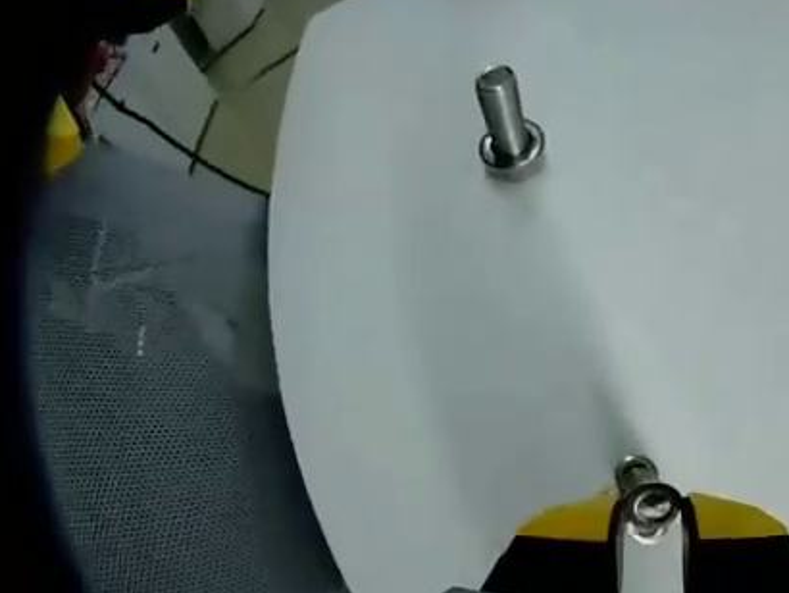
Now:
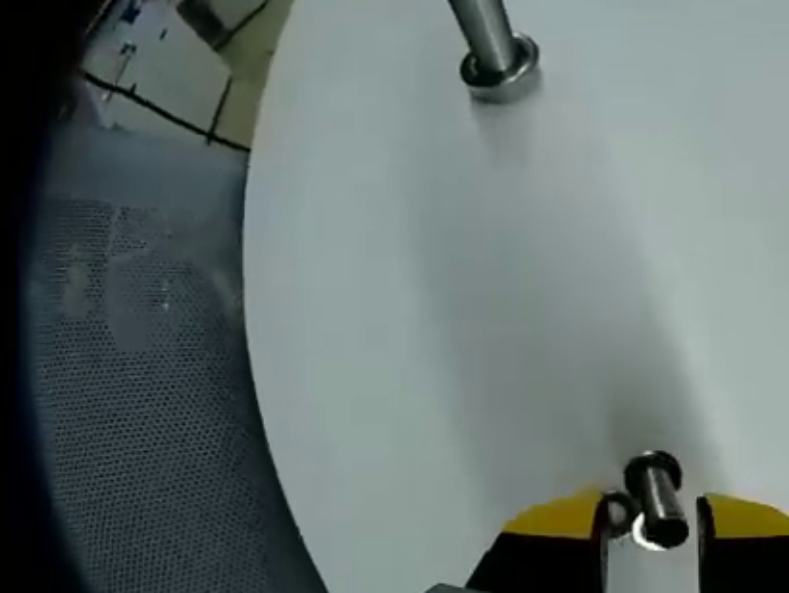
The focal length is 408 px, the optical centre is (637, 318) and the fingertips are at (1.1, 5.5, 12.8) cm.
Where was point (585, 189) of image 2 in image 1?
[586, 258]
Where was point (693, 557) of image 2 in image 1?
[677, 557]
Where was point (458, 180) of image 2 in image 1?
[479, 245]
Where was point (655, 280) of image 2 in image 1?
[641, 328]
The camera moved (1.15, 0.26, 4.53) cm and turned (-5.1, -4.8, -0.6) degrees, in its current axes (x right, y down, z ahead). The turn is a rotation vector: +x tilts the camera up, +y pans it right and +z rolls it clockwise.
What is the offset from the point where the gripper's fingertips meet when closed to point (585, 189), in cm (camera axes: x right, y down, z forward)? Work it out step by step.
Match in image 1: (586, 258)
Lens distortion: small
With the camera's turn undone = (586, 258) rotated by (5.1, 4.8, 0.6) degrees = (621, 220)
Disparity in x = 621 − 585 = 36 px
Pixels from centre = 621 − 637 = -16 px
Depth = (focal length × move right − pixels from centre × move ahead) ÷ disparity = (408 × 1.15 − (-16) × 4.53) ÷ 36 = (469.2 − (-72.48)) ÷ 36 = 541.68 ÷ 36 = 15.0 cm
Right of the camera ≈ -2.0 cm
Down from the camera ≈ -5.0 cm
From the fingertips = (right, down, depth) − fingertips = (-2.0, -5.0, 15.0) − (1.1, 5.5, 12.8) = (-3.1, -10.5, 2.2) cm
Between the fingers? no
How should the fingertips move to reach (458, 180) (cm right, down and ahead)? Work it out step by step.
Match in image 1: (479, 245)
Lens distortion: too large to triangulate
Estimated depth ≈ 15.4 cm
Right of the camera ≈ -7.6 cm
Down from the camera ≈ -5.9 cm
From the fingertips = (right, down, depth) − fingertips = (-7.6, -5.9, 15.4) − (1.1, 5.5, 12.8) = (-8.7, -11.4, 2.6) cm
Between the fingers? no
